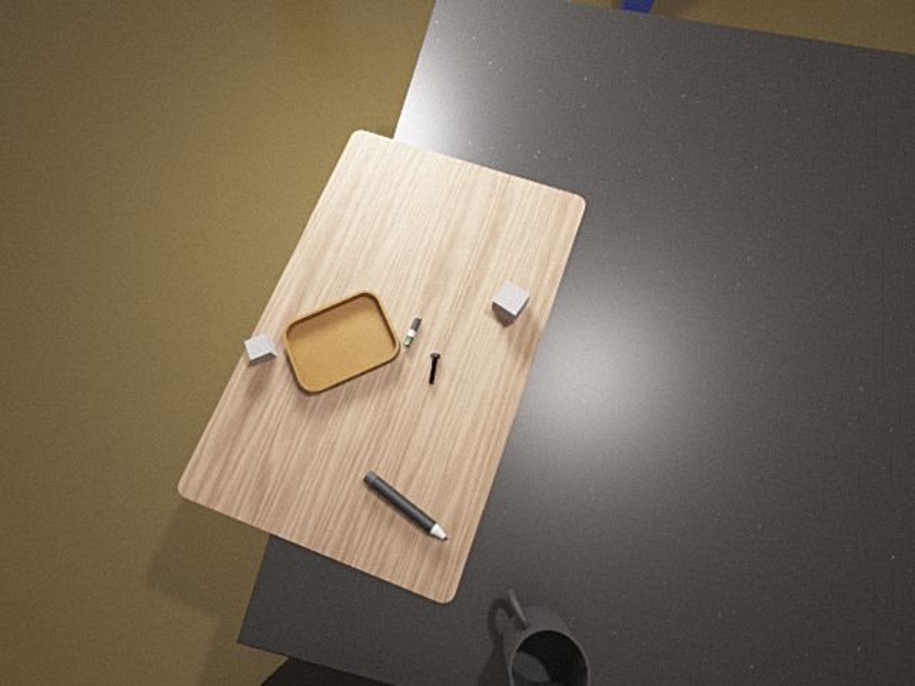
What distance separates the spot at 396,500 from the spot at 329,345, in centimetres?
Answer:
24.1 cm.
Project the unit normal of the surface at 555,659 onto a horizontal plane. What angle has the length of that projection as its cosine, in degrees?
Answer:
90°.
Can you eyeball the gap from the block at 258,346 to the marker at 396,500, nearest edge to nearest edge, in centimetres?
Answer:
21.6 cm.
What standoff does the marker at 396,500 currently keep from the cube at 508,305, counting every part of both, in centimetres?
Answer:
28.3 cm.
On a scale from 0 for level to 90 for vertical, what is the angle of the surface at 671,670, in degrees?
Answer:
0°.
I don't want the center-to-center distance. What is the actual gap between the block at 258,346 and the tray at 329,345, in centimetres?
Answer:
1.9 cm.
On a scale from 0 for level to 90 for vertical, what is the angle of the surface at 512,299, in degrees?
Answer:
0°.
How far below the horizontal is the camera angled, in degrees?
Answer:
74°.
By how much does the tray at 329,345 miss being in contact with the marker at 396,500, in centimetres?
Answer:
12.8 cm.
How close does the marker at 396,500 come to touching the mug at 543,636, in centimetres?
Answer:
9.6 cm.
